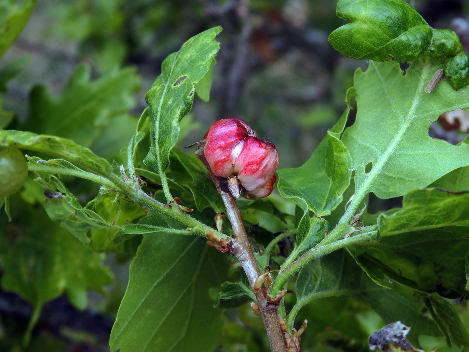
In this image, the depth of the leaf with holes seen at (176, 93) is roughly 172 mm.
